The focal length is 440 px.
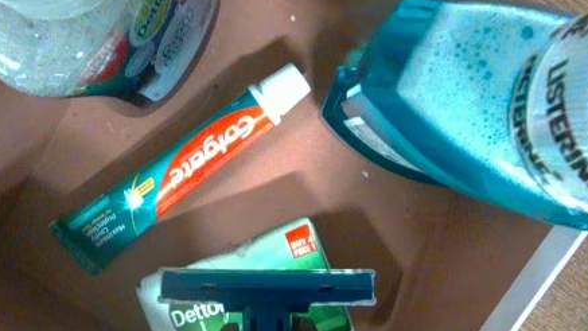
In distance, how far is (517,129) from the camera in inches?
3.17

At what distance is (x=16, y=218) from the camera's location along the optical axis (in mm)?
214

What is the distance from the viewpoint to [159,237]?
0.717ft

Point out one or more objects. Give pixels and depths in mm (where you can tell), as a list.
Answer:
- teal mouthwash bottle (509, 108): 82 mm
- clear bottle (71, 0)
- razor (267, 289): 83 mm
- toothpaste tube (179, 168): 199 mm
- green soap box (287, 245): 196 mm

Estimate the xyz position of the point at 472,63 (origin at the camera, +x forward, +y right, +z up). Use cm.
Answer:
(8.4, 3.2, 1.8)

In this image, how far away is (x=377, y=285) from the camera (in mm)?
223

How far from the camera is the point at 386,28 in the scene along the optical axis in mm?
99

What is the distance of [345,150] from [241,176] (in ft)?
0.174

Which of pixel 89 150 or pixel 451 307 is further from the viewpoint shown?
pixel 89 150

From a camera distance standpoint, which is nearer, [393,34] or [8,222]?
[393,34]

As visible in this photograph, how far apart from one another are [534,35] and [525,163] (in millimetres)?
23

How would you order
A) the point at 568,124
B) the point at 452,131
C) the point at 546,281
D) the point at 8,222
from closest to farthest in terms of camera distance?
the point at 568,124, the point at 452,131, the point at 546,281, the point at 8,222

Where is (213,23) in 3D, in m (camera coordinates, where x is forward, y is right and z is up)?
(0.207, -0.039, 0.067)

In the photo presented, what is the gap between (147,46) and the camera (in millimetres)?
142

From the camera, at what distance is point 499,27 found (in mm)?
84

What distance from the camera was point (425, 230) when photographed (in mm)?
224

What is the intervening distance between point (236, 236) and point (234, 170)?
0.111 ft

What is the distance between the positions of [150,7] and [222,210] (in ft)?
0.378
